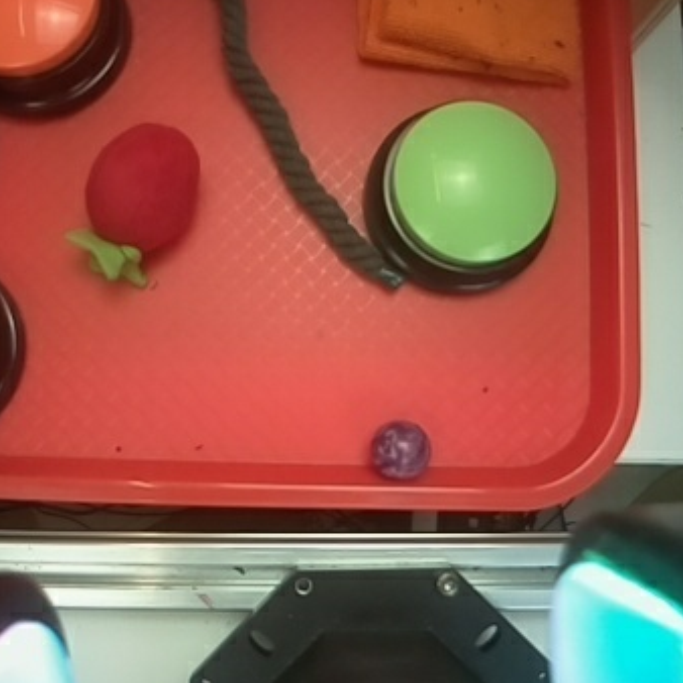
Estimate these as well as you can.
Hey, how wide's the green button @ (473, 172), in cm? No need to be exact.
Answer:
7
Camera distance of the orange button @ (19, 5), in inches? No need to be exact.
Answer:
11
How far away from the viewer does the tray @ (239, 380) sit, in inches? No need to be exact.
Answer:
12
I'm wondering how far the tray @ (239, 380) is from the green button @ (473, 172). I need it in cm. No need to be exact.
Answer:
13
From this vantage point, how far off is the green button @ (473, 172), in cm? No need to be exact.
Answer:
28
